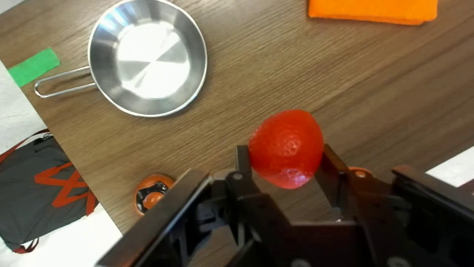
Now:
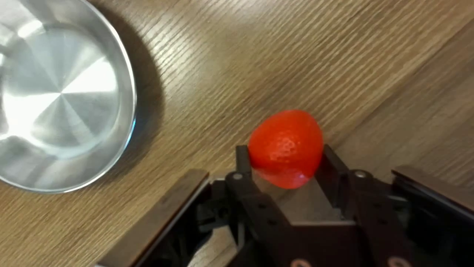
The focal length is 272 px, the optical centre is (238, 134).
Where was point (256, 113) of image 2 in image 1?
[259, 99]
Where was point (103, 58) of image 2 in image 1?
[183, 46]
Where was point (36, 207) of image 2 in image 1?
[114, 125]
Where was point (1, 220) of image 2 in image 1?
[86, 129]
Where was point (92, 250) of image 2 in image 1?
[144, 157]
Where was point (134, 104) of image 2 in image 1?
[202, 79]
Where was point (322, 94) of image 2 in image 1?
[293, 97]
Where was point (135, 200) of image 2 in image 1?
[179, 132]
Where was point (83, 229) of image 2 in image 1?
[142, 144]
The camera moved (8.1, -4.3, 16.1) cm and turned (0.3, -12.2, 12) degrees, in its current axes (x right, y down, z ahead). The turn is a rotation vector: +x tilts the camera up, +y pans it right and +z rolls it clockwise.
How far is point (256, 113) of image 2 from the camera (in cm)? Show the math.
In image 1: (259, 99)
Lens distortion: small
Corrected for the turn = (259, 99) rotated by (-0.3, 12.2, -12) degrees = (311, 89)
Shift in x = 311 - 256 = 55 px
Pixels from centre = 311 - 238 = 73 px
Depth = (focal length · move right - pixels from centre · move ahead) / shift = (272 · 8.1 - 73 · 16.1) / 55 = (2203.2 - 1175.3) / 55 = 1027.9 / 55 = 18.7 cm
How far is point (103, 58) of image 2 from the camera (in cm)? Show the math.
In image 1: (183, 46)
Lens distortion: small
Corrected for the turn = (183, 46) rotated by (-0.3, 12.2, -12) degrees = (225, 57)
Shift in x = 225 - 103 = 122 px
Pixels from centre = 225 - 238 = -13 px
Depth = (focal length · move right - pixels from centre · move ahead) / shift = (272 · 8.1 - (-13) · 16.1) / 122 = (2203.2 - (-209.3)) / 122 = 2412.5 / 122 = 19.8 cm
